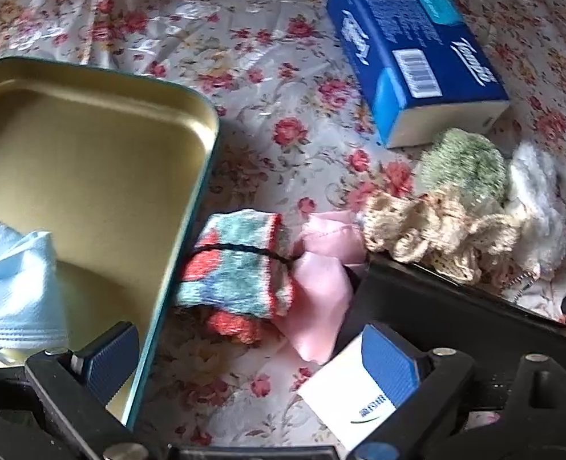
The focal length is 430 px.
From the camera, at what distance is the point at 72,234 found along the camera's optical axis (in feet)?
0.775

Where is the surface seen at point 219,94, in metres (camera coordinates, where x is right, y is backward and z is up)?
(-0.045, -0.299, 0.099)

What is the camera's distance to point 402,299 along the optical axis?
0.696 ft

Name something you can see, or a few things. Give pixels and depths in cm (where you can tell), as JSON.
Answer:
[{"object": "small white box", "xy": [358, 400]}, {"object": "open gold tin", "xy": [90, 154], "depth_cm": 26.0}, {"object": "blue face mask", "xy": [4, 286], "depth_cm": 17.0}, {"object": "knitted red-teal cloth", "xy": [238, 274], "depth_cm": 20.6}, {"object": "blue tissue pack", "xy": [409, 46], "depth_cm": 26.2}, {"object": "green scrunchie", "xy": [467, 166], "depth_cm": 25.1}]

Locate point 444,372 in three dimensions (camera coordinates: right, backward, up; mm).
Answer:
(37, -88, -32)

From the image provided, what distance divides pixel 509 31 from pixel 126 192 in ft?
1.394

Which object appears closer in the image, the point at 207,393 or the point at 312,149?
the point at 207,393

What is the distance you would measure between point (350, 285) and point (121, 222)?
0.139m

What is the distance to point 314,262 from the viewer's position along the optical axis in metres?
0.223

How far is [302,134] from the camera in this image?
0.977 ft

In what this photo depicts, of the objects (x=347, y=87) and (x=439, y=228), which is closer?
(x=439, y=228)

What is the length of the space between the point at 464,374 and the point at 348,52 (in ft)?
0.943

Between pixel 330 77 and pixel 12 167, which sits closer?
pixel 12 167

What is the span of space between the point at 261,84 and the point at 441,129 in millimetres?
136

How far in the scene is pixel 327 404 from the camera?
19.3cm

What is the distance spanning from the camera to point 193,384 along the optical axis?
21.6cm

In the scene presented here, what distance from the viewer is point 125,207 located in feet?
0.821

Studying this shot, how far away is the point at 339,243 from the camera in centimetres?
23.2
